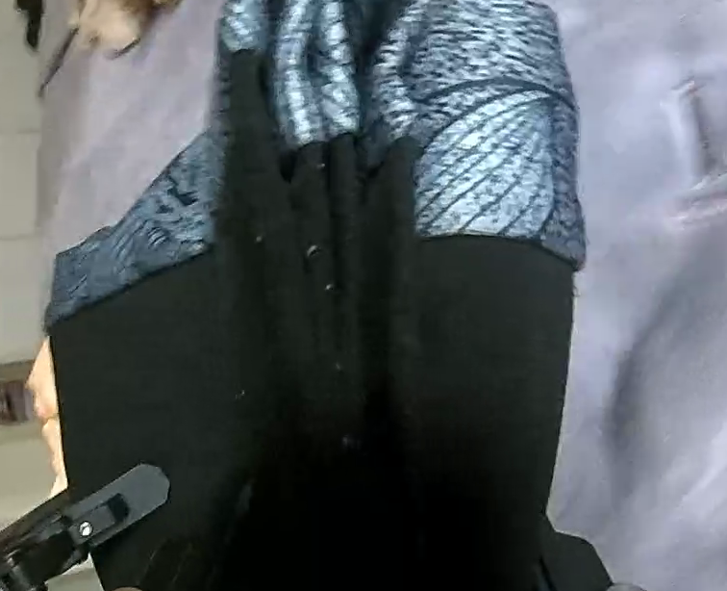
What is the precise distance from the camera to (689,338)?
0.12 meters

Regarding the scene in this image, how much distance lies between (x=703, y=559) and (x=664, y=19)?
5.13 inches

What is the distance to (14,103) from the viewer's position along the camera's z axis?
1632mm

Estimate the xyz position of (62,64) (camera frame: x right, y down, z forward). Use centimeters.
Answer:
(-50.8, -39.6, 85.5)

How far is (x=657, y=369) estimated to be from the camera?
131mm

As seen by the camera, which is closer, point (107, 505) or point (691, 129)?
point (691, 129)

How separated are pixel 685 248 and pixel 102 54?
25.67 inches

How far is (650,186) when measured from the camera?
13.1 centimetres

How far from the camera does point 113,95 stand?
52.3cm

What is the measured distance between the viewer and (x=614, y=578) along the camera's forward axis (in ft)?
0.44

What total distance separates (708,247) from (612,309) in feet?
0.10

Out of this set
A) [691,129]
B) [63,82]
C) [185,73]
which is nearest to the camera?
[691,129]

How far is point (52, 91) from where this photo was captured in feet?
2.97

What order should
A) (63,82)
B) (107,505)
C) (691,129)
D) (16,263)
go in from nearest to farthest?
(691,129) → (107,505) → (63,82) → (16,263)

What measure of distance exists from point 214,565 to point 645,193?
0.12 meters

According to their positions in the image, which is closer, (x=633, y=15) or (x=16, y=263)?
(x=633, y=15)

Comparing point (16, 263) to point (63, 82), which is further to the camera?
point (16, 263)

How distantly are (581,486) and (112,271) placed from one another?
0.666 ft

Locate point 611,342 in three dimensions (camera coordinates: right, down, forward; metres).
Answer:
(0.064, 0.011, 0.143)

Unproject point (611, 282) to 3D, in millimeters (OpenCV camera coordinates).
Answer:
(63, -4, 143)

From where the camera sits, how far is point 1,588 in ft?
0.65

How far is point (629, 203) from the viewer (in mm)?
137

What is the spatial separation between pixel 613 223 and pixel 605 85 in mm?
37
